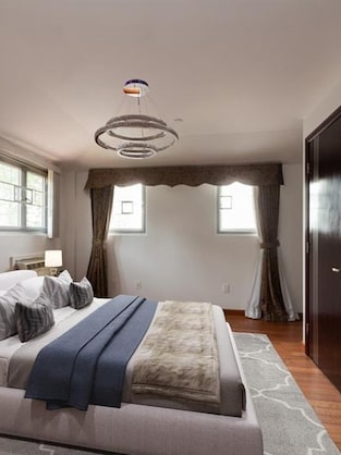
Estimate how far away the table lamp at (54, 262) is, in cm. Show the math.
Edges: (54, 249), (54, 275)
Actual size ≈ 38.6 cm
Size in the image = 275 - 249 = 26 px
Focal length ≈ 300 px
Distance from the camera = focal length · actual size / size in the image = 300 · 38.6 / 26 = 445.4 cm
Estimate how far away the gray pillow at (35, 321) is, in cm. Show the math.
Edges: (26, 299), (26, 342)
Actual size ≈ 32.2 cm
Size in the image = 342 - 299 = 43 px
Distance from the camera = focal length · actual size / size in the image = 300 · 32.2 / 43 = 224.7 cm
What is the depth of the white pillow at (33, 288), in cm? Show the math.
Edges: (17, 285), (43, 285)
Actual size ≈ 25.6 cm
Size in the image = 43 - 17 = 26 px
Distance from the camera = focal length · actual size / size in the image = 300 · 25.6 / 26 = 295.4 cm
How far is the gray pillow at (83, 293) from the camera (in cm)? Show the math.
Edges: (84, 277), (84, 308)
Actual size ≈ 33.3 cm
Size in the image = 308 - 277 = 31 px
Distance from the camera = focal length · actual size / size in the image = 300 · 33.3 / 31 = 322.3 cm
